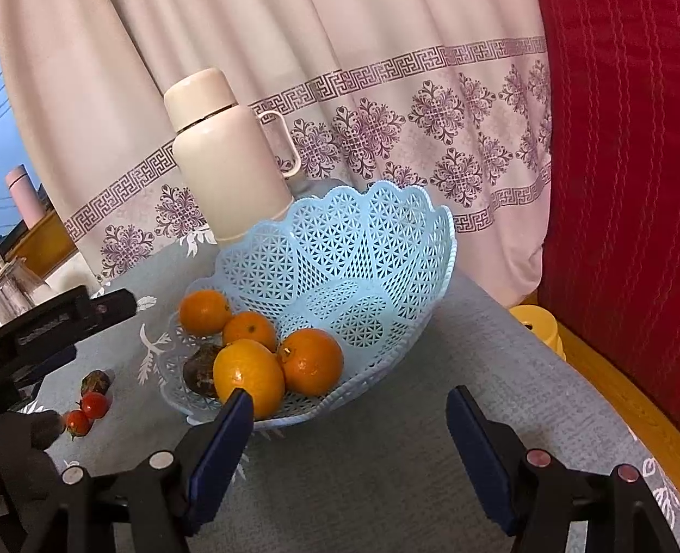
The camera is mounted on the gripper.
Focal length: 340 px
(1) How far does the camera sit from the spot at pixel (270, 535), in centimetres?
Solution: about 12.2 cm
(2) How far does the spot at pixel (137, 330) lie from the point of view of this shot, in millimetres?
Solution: about 355 mm
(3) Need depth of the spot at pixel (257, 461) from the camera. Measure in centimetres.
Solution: about 16.5 cm
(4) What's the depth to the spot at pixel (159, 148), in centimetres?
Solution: about 54.5 cm
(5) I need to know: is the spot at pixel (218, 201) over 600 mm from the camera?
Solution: no
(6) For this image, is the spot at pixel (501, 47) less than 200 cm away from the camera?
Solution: yes
